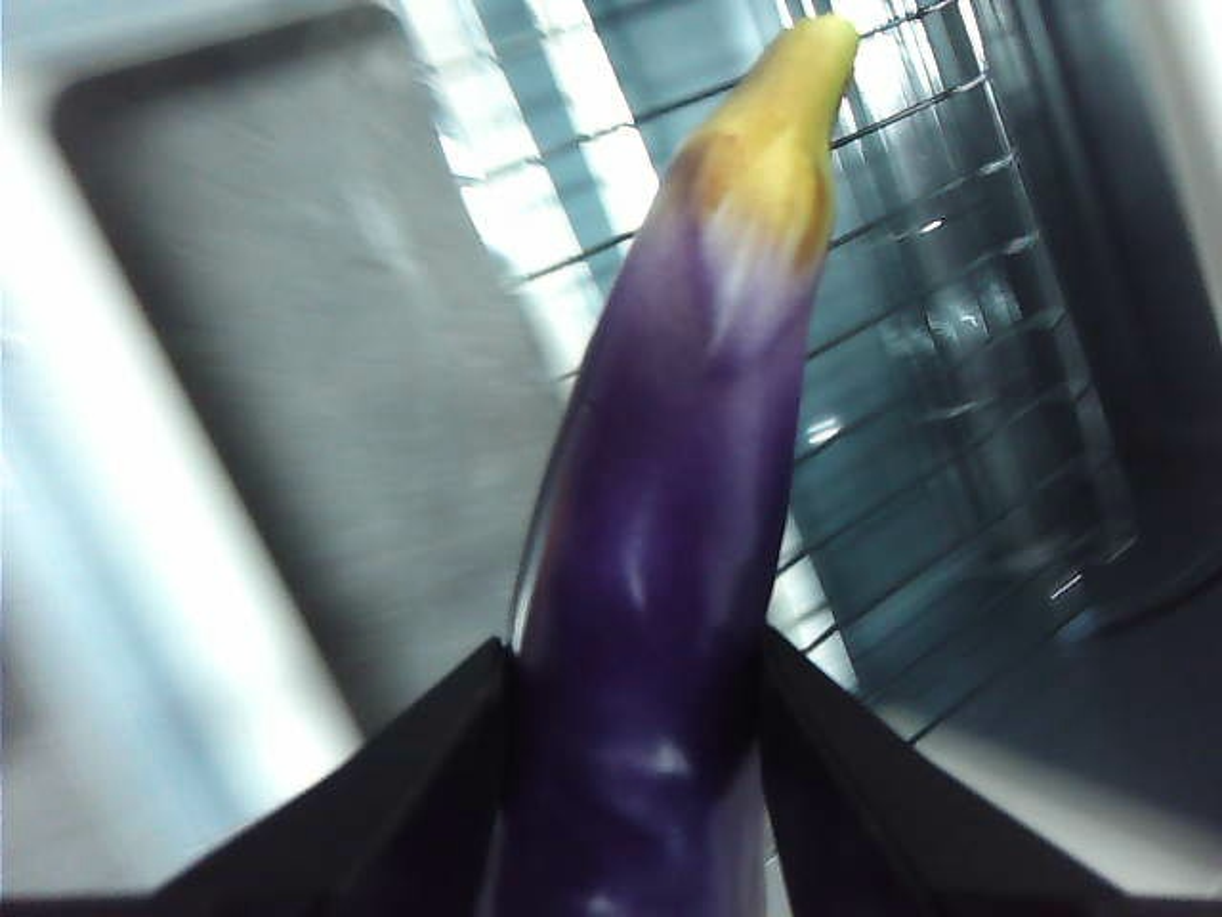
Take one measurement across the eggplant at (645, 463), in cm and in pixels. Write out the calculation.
Physical size ≈ 3.0 cm
Edge pixels: (553, 454), (788, 479)
Apparent size = sqrt((788 - 553)^2 + (479 - 454)^2) = 236 px
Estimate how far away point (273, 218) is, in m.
0.24
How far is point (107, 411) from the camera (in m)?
0.22
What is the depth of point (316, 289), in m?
0.24
